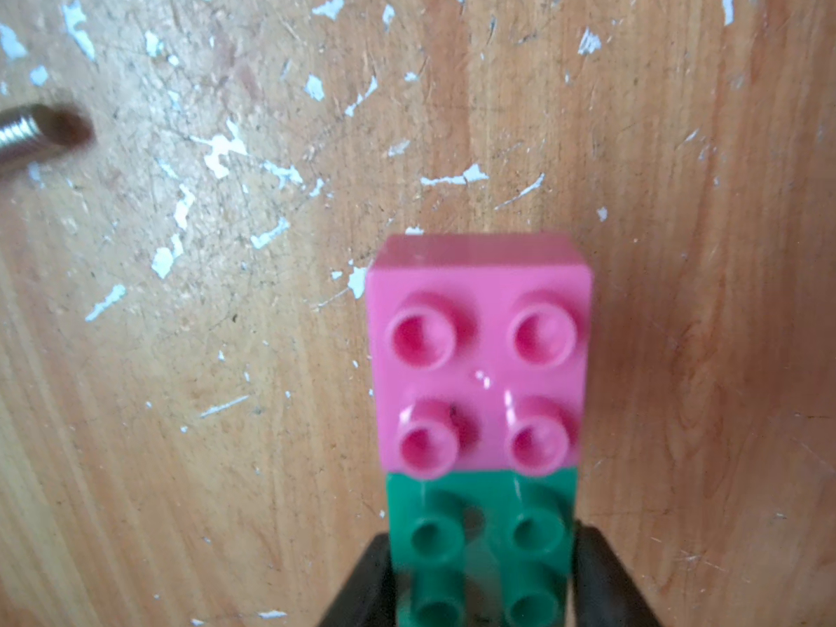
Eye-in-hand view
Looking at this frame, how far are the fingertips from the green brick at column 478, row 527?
around 0.02 meters
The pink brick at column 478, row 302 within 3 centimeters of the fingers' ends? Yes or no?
no
